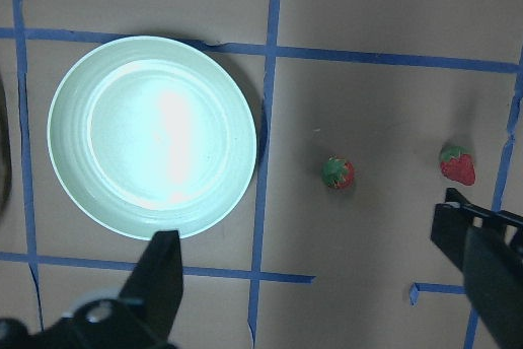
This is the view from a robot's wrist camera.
How much farther forward along the tool axis is the strawberry at pixel (456, 164) than the fingertips? Tell me briefly.
=> 10.9 inches ahead.
Estimate how far the strawberry at pixel (456, 164) sits to the left or right of the gripper tips. Tell me briefly.
=> For the strawberry at pixel (456, 164): 5.4 inches to the right.
